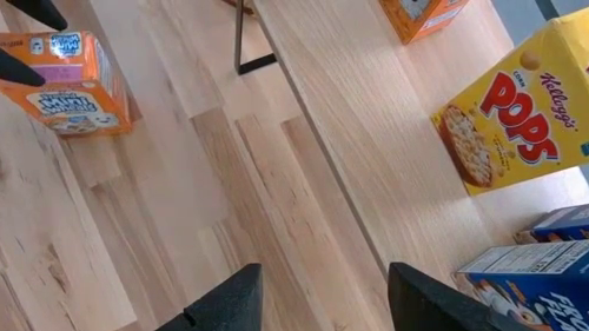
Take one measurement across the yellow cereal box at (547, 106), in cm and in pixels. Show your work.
Real span ~ 7.3 cm
Opposite edges: (518, 47), (576, 165)
Span in pixels = sqrt((576 - 518)**2 + (165 - 47)**2) = 131 px
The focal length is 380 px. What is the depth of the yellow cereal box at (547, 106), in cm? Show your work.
Distance from the camera = focal length * real span / span in pixels = 380 * 7.3 / 131 = 21.2 cm
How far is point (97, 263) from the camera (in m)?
0.385
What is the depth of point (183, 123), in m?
0.420
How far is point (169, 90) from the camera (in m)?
0.422
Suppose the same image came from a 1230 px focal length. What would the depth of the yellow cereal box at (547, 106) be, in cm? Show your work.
Distance from the camera = focal length * real span / span in pixels = 1230 * 7.3 / 131 = 68.5 cm
